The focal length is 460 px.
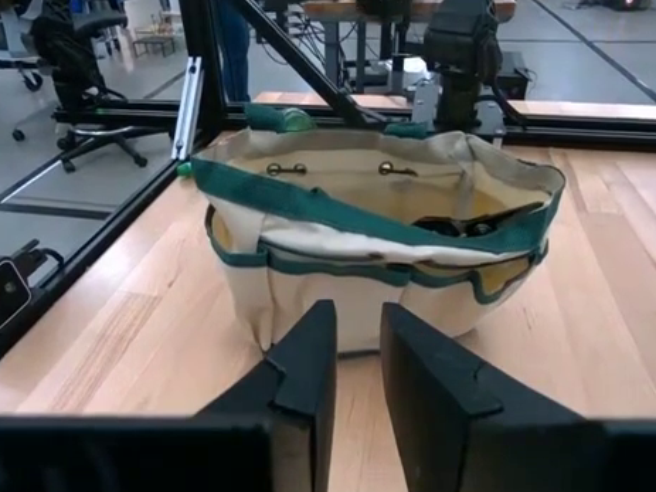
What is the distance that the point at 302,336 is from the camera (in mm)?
84

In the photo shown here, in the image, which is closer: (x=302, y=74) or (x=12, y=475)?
(x=12, y=475)

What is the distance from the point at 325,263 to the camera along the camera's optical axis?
0.258m

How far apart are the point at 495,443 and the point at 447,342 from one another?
0.097ft

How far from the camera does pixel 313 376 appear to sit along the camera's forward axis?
0.228 feet

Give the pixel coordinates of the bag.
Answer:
[380, 204]

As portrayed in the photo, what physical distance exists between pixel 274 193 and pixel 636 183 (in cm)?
47.7

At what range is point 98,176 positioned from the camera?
2.413 meters

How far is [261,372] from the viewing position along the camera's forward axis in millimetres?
70

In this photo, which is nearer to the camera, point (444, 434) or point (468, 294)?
point (444, 434)

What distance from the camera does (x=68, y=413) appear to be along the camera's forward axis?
302 millimetres

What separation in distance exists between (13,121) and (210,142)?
3.203 metres

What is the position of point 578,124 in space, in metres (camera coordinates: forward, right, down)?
(0.640, 0.349, -0.170)

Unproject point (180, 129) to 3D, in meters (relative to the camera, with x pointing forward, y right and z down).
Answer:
(0.631, -0.204, -0.161)

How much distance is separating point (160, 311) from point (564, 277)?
34.7 centimetres

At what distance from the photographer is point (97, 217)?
206.8 centimetres

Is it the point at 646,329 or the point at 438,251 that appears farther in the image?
the point at 646,329

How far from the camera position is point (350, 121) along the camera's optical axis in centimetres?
65.6
